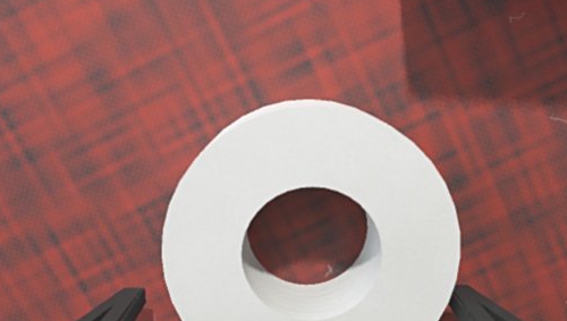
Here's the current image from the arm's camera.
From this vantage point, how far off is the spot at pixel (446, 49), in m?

0.124 m

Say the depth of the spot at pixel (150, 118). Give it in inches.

5.0 in

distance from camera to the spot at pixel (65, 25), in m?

0.122 m

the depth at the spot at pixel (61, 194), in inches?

5.1 in

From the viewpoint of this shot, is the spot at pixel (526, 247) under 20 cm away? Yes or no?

Yes

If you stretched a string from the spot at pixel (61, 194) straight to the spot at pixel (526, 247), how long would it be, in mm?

123 mm

